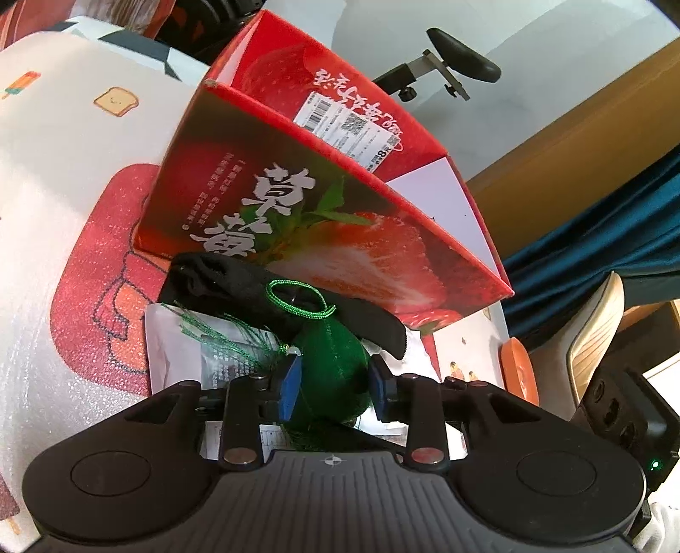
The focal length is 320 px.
Out of the point at (206, 105) and the stuffed sachet seen at (330, 374), which is closer in?
(A) the stuffed sachet seen at (330, 374)
(B) the point at (206, 105)
Answer: B
Out of the point at (83, 369) and the point at (277, 35), which is closer in?
(A) the point at (83, 369)
(B) the point at (277, 35)
Answer: A
Out of the point at (488, 358) and the point at (344, 436), which is closer in?
(A) the point at (488, 358)
(B) the point at (344, 436)
Answer: B
Out of the point at (472, 275) and the point at (570, 349), which is closer in?
(A) the point at (570, 349)
(B) the point at (472, 275)
Answer: B
How much is the distance from the stuffed sachet seen at (330, 374) to the point at (344, 436)?
(A) 7.1 cm
(B) 1.6 cm
(C) 3.3 cm
Answer: C
distance the point at (488, 358) and the point at (277, 35)
(A) 54.6 cm
(B) 24.9 cm
Answer: A
